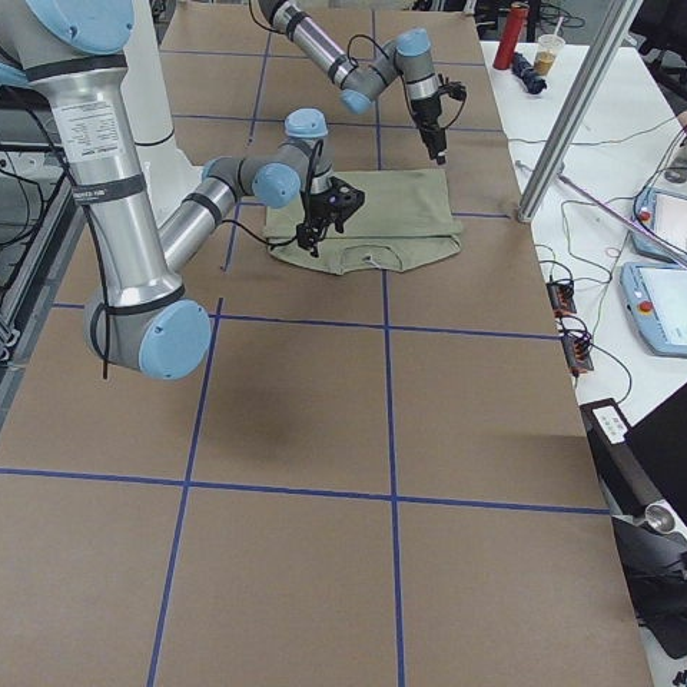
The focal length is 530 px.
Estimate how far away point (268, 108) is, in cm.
174.7
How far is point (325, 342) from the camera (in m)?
1.206
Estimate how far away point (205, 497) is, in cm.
100.4
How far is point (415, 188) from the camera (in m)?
1.488
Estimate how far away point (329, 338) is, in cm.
121.3
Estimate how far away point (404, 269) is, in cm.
133.2
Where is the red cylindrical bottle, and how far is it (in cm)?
(514, 25), 195.2 cm
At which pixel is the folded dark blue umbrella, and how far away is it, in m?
(521, 67), 2.025 m
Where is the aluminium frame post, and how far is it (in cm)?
(616, 22), 101.6 cm
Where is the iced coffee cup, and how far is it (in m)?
(548, 47), 2.019 m
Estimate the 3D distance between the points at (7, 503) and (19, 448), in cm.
10.9
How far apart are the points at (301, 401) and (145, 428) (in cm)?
32.7
